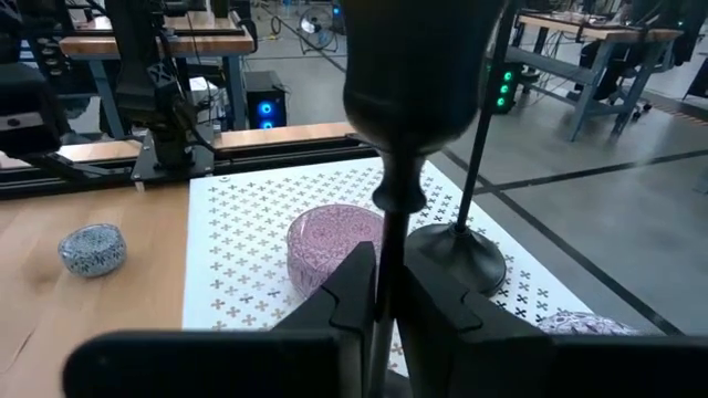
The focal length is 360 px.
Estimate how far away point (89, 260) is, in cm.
39.6
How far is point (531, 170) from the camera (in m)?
2.45
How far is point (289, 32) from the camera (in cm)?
541.8
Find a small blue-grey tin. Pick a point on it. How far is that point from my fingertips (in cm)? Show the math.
Where the fingertips would meet: at (387, 257), depth ≈ 10.9 cm
Small blue-grey tin: at (95, 249), depth ≈ 39.9 cm
Forward = object depth - fingertip depth = 39.9 - 10.9 = 29.0 cm
Right of the fingertips ≈ -29.8 cm
Down from the fingertips ≈ 4.1 cm
Distance = sqrt(forward^2 + right^2 + down^2) = sqrt(29.0^2 + (-29.8)^2 + 4.1^2) = 41.8 cm
